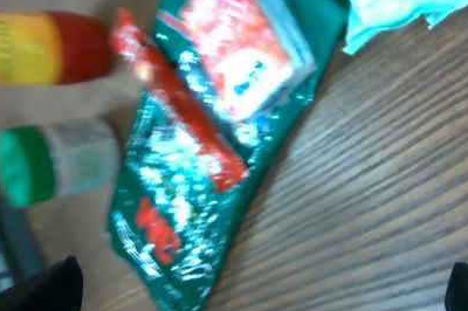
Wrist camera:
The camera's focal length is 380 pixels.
Query: Which way is the green pouch at pixel [167, 195], left or right of the gripper jaws?
Result: left
Query: How far does the camera sit from the green lid at pixel [22, 149], in cm? Leave out the unit.
Result: 28.9
Query: Which way is the green lid at pixel [22, 149] from the fingertips, left or right, and how far, in cm?
Result: left by 18.7
Query: Could you estimate how far the green pouch at pixel [167, 195] is from the camera, in cm? Leave out the unit.
Result: 29.4
